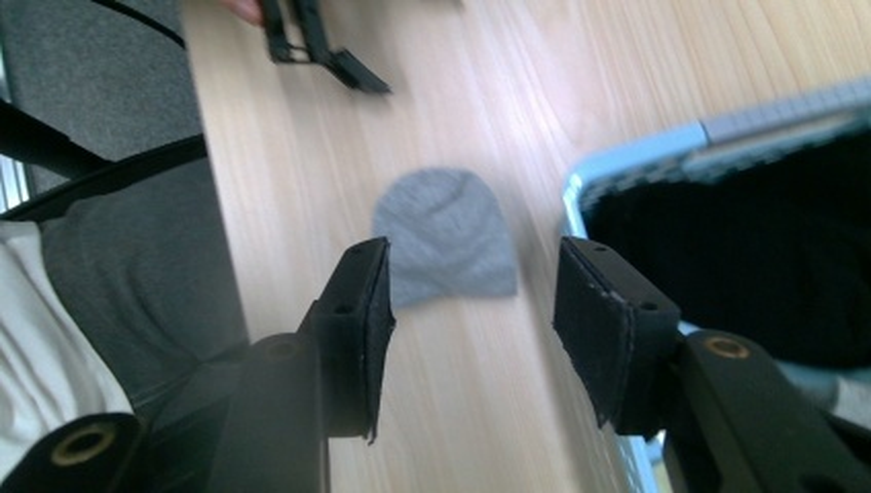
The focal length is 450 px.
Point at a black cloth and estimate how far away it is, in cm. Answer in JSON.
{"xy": [748, 245], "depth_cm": 24.6}
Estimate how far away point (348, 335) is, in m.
0.070
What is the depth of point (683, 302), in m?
0.255
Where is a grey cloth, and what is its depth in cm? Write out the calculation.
Location: (440, 220)
Endpoints: (436, 170), (450, 294)
Size in pixels = √((450 − 436)² + (294 − 170)²) = 125 px
True size ≈ 7.3 cm
Depth = focal length × true size / size in pixels = 450 × 7.3 / 125 = 26.3 cm
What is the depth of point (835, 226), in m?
0.239
